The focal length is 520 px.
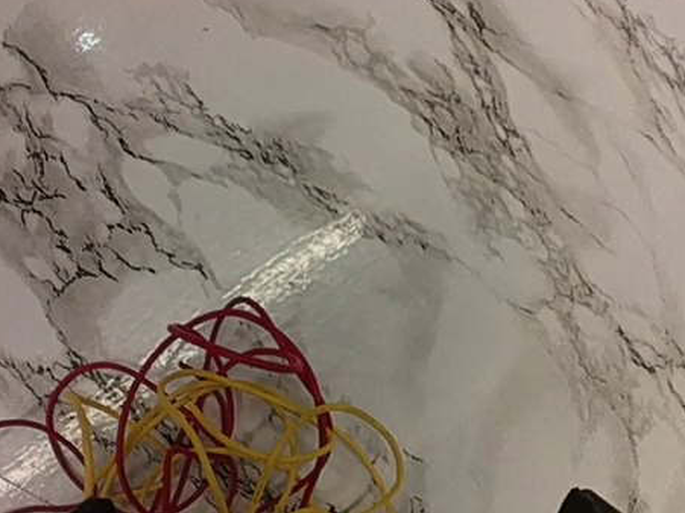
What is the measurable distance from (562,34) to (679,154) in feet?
0.27

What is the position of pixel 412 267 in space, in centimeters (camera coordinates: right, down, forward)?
(2.4, 0.4, 17.9)

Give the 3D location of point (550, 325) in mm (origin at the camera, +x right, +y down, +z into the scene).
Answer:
(79, 26, 187)

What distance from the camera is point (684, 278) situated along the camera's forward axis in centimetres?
20.7

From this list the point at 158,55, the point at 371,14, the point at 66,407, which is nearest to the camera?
the point at 66,407

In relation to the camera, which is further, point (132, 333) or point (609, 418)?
point (609, 418)

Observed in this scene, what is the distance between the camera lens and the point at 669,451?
19.3cm

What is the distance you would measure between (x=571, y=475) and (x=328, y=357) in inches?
4.31

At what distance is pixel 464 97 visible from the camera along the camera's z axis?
195 mm

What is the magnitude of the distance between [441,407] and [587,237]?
9.2 centimetres

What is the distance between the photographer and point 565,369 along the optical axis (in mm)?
186

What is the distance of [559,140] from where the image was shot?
7.94 inches

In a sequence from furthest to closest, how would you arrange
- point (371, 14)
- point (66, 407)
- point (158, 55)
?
1. point (371, 14)
2. point (158, 55)
3. point (66, 407)

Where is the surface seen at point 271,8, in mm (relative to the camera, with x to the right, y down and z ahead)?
(-27, -95, 184)

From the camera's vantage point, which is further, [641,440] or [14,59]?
[641,440]

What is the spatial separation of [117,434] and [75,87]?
12.0 cm

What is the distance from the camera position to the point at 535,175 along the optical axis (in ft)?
0.64

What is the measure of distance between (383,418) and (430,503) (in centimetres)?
3.7

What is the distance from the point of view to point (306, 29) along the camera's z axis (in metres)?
0.18

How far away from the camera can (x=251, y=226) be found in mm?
170

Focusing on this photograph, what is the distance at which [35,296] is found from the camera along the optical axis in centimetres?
15.1

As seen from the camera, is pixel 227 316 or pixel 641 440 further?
pixel 641 440

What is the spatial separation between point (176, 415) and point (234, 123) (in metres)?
0.10
